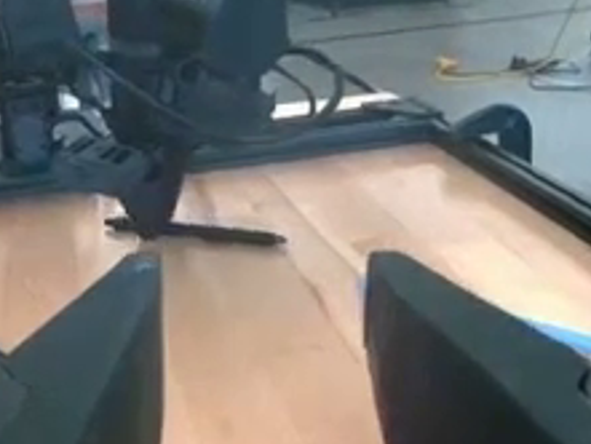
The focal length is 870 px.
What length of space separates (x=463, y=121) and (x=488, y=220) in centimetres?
17.9

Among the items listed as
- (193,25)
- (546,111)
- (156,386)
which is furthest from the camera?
(546,111)

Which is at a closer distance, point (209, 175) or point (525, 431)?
point (525, 431)

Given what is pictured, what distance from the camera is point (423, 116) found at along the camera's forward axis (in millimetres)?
851

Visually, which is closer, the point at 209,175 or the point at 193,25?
the point at 193,25

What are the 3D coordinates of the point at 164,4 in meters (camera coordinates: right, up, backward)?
(-0.080, 0.132, -0.512)

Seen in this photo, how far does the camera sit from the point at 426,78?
4135 mm

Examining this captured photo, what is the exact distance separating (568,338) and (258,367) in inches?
6.52

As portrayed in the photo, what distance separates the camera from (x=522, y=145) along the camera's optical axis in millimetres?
803

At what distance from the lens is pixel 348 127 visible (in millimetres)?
832

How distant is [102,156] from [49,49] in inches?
6.15

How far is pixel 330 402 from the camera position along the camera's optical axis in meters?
0.439

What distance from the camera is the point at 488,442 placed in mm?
75

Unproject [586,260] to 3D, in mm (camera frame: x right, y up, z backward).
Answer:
(184, -24, -582)

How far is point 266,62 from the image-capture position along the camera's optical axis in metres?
0.528

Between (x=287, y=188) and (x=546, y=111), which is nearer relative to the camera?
(x=287, y=188)

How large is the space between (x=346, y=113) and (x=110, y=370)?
0.819 metres

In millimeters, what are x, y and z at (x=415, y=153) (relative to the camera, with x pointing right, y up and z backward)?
(107, 63, -806)

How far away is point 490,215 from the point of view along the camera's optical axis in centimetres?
66.1

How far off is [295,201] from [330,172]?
7.9cm

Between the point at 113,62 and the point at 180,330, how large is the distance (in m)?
0.187

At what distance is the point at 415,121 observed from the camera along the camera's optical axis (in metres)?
0.841

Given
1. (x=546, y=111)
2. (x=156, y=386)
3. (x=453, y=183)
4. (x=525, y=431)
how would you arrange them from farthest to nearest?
1. (x=546, y=111)
2. (x=453, y=183)
3. (x=156, y=386)
4. (x=525, y=431)
